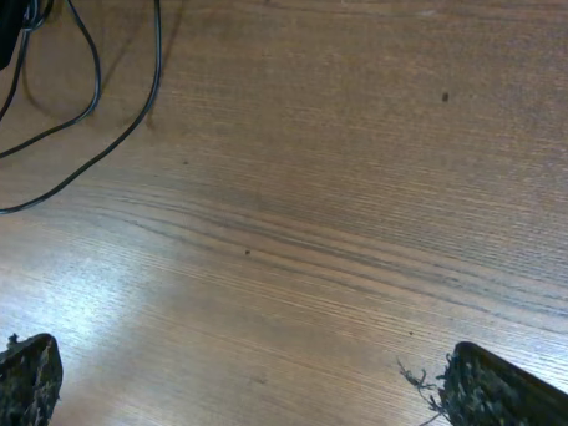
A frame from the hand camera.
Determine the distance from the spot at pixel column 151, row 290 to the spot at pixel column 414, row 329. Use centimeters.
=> Just about 19.9 cm.
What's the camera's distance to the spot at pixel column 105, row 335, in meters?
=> It's roughly 0.344 m from the lens.
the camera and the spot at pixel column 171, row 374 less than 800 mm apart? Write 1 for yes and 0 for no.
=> 1
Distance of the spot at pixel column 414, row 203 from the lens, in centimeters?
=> Somewhere near 25.5 cm.
